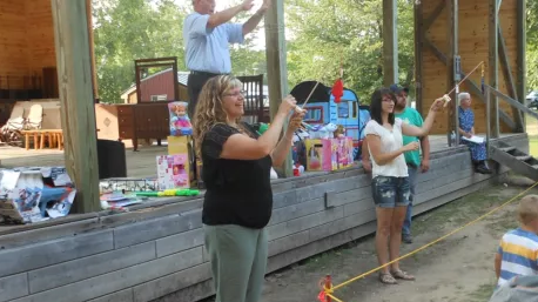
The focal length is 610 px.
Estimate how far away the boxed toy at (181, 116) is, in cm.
450.0
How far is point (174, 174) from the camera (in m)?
4.570
